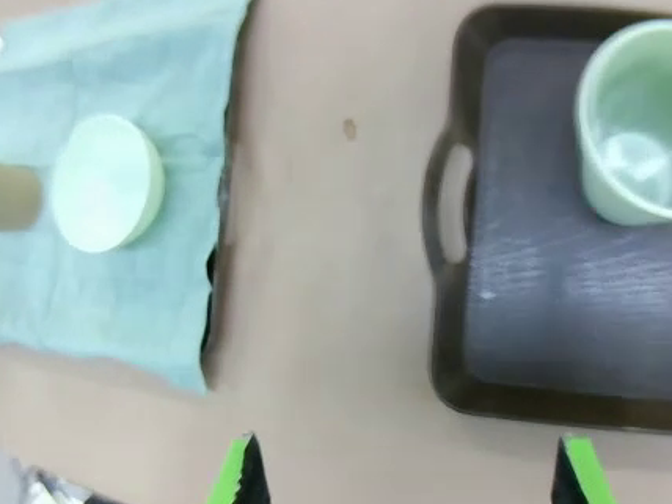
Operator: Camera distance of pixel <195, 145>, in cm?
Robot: Around 46.7 cm.
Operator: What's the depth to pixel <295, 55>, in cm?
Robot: The depth is 45.0 cm.
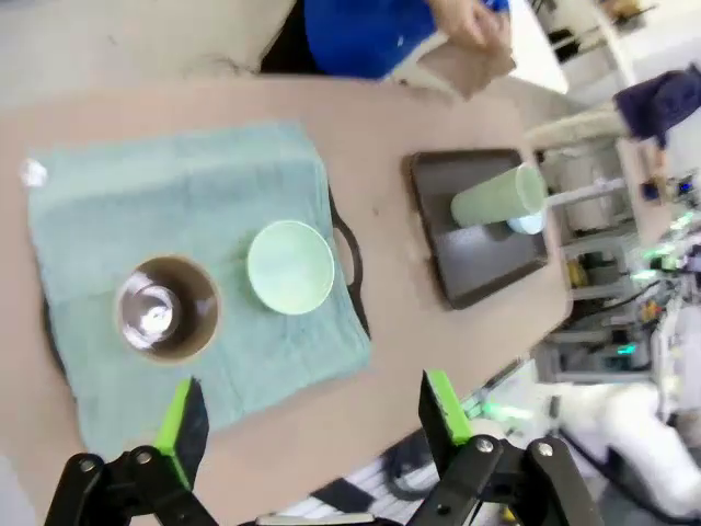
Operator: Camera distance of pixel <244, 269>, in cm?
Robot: Around 49.3 cm.
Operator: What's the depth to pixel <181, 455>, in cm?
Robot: The depth is 10.4 cm.
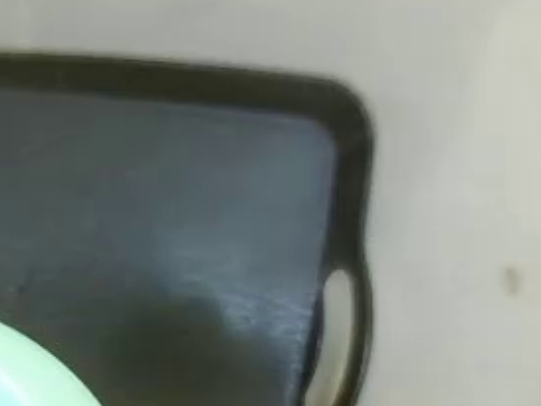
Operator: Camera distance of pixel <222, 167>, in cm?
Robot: Around 41.5 cm.
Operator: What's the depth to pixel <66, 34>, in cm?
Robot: The depth is 43.5 cm.
